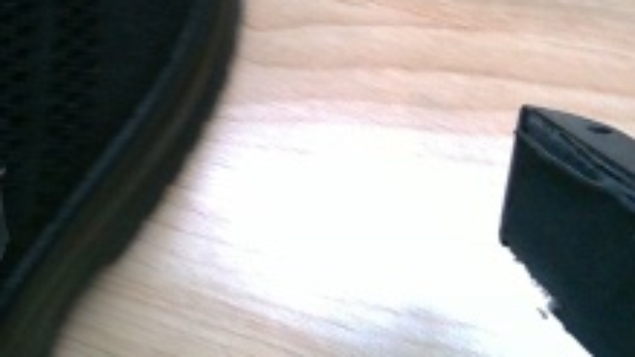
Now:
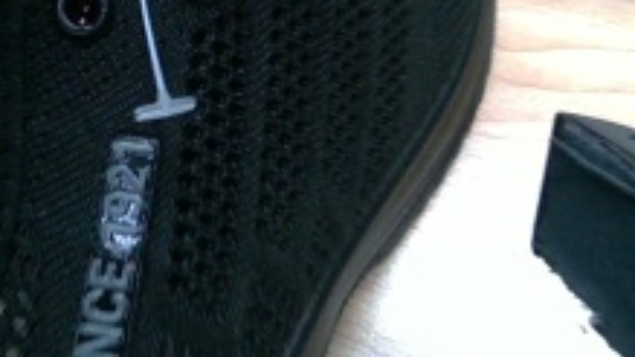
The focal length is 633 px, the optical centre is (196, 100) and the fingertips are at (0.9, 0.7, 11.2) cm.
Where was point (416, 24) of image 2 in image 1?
[111, 12]
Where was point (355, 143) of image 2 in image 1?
[23, 147]
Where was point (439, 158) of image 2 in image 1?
[168, 148]
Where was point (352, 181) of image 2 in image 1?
[22, 188]
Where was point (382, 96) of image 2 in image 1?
[61, 92]
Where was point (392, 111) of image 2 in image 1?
[79, 107]
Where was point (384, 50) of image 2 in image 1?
[61, 43]
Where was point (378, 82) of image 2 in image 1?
[53, 78]
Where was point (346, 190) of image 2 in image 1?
[14, 198]
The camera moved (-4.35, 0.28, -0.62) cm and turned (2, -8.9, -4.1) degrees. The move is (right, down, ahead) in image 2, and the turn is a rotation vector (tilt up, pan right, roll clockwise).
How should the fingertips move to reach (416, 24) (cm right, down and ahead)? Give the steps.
Same point in image 1: (111, 12)
Lens distortion: small
Corrected for the turn = (111, 12) rotated by (-2, 8.9, 4.1) degrees = (216, 33)
Shift in x = 216 − 416 = -200 px
Pixels from centre = 216 − 196 = 20 px
Depth = (focal length × move right − pixels from centre × move ahead) / shift = (633 × (-4.35) − 20 × (-0.62)) / (-200) = (-2753.55 − (-12.4)) / (-200) = -2741.15 / (-200) = 13.7 cm
Right of the camera = (x − centre x) × depth / focal length = (416 − 196) × 13.7 / 633 = 4.8 cm
Down from the camera = (y − centre y) × depth / focal length = (24 − 100) × 13.7 / 633 = -1.6 cm
Offset = (right, down, depth) − fingertips = (4.8, -1.6, 13.7) − (0.9, 0.7, 11.2) = (3.9, -2.3, 2.5) cm
Would closing now pinch that exact spot? no
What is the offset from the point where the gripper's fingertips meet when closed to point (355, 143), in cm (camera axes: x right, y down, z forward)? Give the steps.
Same point in image 1: (23, 147)
Lens distortion: small
Corrected for the turn = (23, 147) rotated by (-2, 8.9, 4.1) degrees = (121, 159)
Shift in x = 121 − 355 = -234 px
Pixels from centre = 121 − 196 = -75 px
Depth = (focal length × move right − pixels from centre × move ahead) / shift = (633 × (-4.35) − (-75) × (-0.62)) / (-234) = (-2753.55 − 46.5) / (-234) = -2800.05 / (-234) = 12.0 cm
Right of the camera = (x − centre x) × depth / focal length = (355 − 196) × 12.0 / 633 = 3.0 cm
Down from the camera = (y − centre y) × depth / focal length = (143 − 100) × 12.0 / 633 = 0.8 cm
Offset = (right, down, depth) − fingertips = (3.0, 0.8, 12.0) − (0.9, 0.7, 11.2) = (2.1, 0.1, 0.8) cm
Would closing now pinch that exact spot? maybe
